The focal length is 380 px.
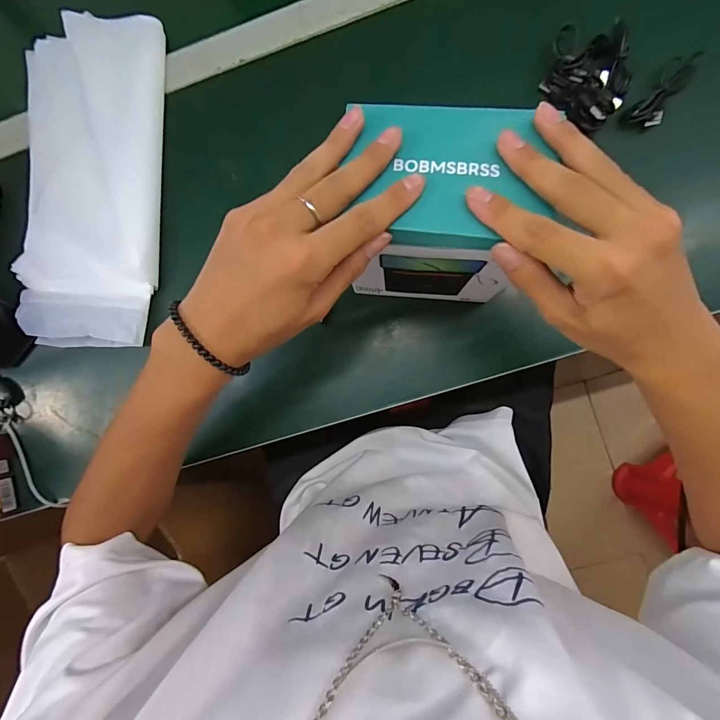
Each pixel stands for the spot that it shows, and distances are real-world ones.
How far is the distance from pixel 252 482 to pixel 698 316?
0.51 m

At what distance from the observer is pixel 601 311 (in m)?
0.23

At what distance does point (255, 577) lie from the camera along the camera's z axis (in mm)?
306

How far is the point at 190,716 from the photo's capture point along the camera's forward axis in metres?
0.21

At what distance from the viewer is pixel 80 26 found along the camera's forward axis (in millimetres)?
409

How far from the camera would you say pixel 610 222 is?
0.709ft

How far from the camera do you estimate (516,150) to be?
233mm

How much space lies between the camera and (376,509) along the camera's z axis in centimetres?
43.7

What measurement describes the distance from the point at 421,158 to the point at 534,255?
9.3cm

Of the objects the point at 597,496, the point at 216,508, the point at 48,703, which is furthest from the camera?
the point at 597,496

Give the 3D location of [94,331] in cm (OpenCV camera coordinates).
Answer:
(-27.3, -2.8, 38.7)

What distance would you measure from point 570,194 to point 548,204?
0.01 m

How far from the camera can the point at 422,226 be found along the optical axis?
0.24 meters

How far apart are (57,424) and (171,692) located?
316 millimetres

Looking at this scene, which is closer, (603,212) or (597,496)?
(603,212)

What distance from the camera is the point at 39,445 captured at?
40.7cm

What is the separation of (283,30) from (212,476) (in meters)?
0.52

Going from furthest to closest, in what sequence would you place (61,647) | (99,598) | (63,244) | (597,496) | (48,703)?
(597,496), (63,244), (99,598), (61,647), (48,703)

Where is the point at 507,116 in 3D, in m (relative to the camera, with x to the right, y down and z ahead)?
(0.089, -0.147, 0.242)

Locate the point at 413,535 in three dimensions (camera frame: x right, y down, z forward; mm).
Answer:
(54, 179, 378)

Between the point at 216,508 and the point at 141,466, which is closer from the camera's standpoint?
the point at 141,466

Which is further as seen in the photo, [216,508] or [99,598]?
[216,508]

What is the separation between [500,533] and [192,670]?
0.27m
